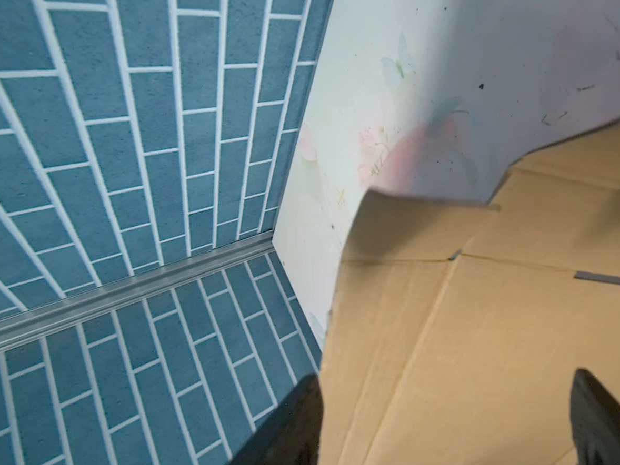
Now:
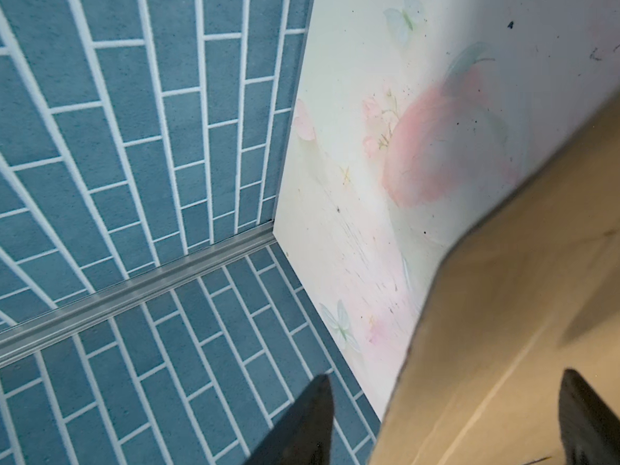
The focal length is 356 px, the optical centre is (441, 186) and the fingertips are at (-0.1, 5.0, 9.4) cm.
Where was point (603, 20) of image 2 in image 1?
[551, 93]
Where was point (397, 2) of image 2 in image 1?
[392, 53]
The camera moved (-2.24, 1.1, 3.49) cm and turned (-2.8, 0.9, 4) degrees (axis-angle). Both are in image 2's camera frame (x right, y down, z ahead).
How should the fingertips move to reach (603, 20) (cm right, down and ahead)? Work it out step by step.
In image 1: (551, 93)
Lens distortion: small
Corrected for the turn = (551, 93) rotated by (2.8, -0.9, -4) degrees = (539, 67)
Shift in x = 539 − 603 = -64 px
Pixels from centre = 539 − 441 = 98 px
Depth = (focal length × move right − pixels from centre × move ahead) ÷ shift = (356 × (-2.24) − 98 × 3.49) ÷ (-64) = (-797.44 − 342.02) ÷ (-64) = -1139.46 ÷ (-64) = 17.8 cm
Right of the camera ≈ 8.1 cm
Down from the camera ≈ -7.8 cm
Offset = (right, down, depth) − fingertips = (8.1, -7.8, 17.8) − (-0.1, 5.0, 9.4) = (8.2, -12.8, 8.4) cm
Is that point where the fingertips would close? no
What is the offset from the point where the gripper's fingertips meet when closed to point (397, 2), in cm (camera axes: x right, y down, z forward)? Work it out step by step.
In image 1: (392, 53)
Lens distortion: small
Corrected for the turn = (392, 53) rotated by (2.8, -0.9, -4) degrees = (375, 36)
Shift in y = 36 − 2 = 34 px
Pixels from centre = 36 − 186 = -150 px
Depth = (focal length × move down − pixels from centre × move ahead) ÷ shift = (356 × 1.1 − (-150) × 3.49) ÷ 34 = (391.6 − (-523.5)) ÷ 34 = 915.1 ÷ 34 = 26.9 cm
Right of the camera ≈ -3.3 cm
Down from the camera ≈ -13.0 cm
Offset = (right, down, depth) − fingertips = (-3.3, -13.0, 26.9) − (-0.1, 5.0, 9.4) = (-3.2, -18.0, 17.5) cm
Is that point where the fingertips would close? no
